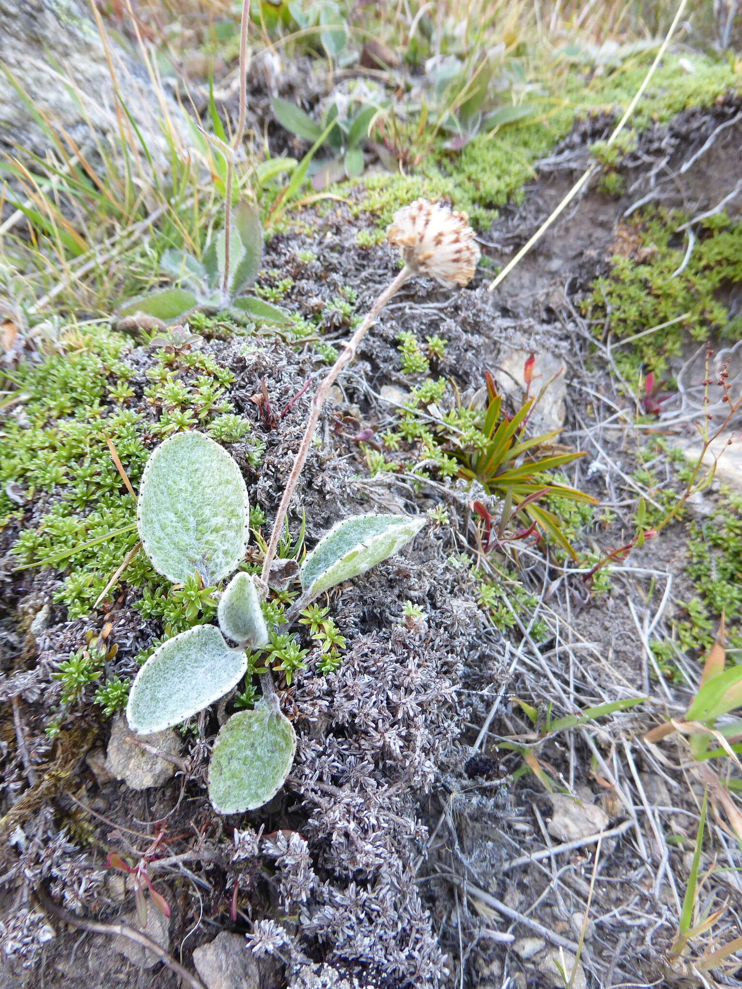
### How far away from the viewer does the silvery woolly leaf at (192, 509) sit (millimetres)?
Around 120 millimetres.

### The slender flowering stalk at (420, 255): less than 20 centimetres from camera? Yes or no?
Yes.

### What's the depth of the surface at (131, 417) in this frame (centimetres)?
Around 13.3 centimetres.

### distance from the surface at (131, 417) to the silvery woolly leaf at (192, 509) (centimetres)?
Around 2.9 centimetres.

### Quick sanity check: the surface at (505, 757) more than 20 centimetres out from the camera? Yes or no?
No.

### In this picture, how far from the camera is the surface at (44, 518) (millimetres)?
Around 122 millimetres.

